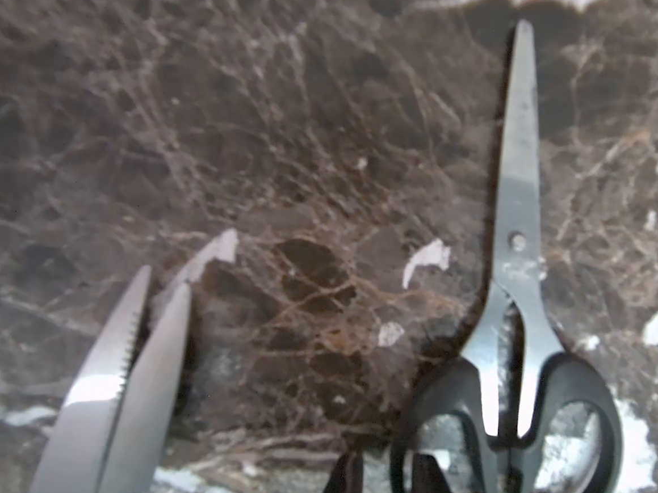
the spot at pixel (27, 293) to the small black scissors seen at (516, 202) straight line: 10.6 centimetres
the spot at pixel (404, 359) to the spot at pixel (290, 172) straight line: 4.8 centimetres
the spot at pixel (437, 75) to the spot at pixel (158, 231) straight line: 6.5 centimetres
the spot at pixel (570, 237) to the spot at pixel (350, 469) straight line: 7.1 centimetres
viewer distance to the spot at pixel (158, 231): 8.7 centimetres
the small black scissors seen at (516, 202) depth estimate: 7.4 centimetres
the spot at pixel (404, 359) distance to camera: 8.9 centimetres
